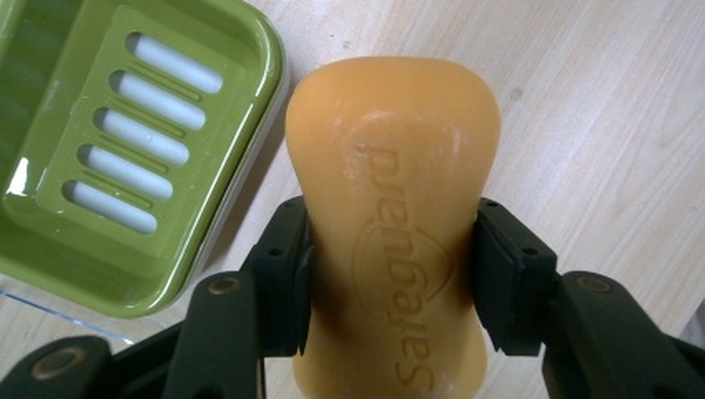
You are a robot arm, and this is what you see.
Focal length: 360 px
Need depth of the green soap dish at [125, 150] from the camera. Report lengths in cm.

15.7 centimetres

closest to cam between the spot at [40, 128] and the spot at [544, 15]?

The spot at [40, 128]

Work out how much farther the spot at [507, 42] lies from the camera than the spot at [428, 127] does. Report lengths in cm.

10.0 centimetres

Checking: how far is the spot at [574, 303] from my camera right now in cm?

6.3 centimetres

How far is the spot at [581, 240] from me, looking through this camera in cm?

18.9 centimetres

How far is the spot at [127, 218] from me, looking through this camera in cm?

16.0 centimetres

What is the direct line distance between the spot at [507, 42] and the green soap dish at [125, 150] in cm?

18.3 centimetres

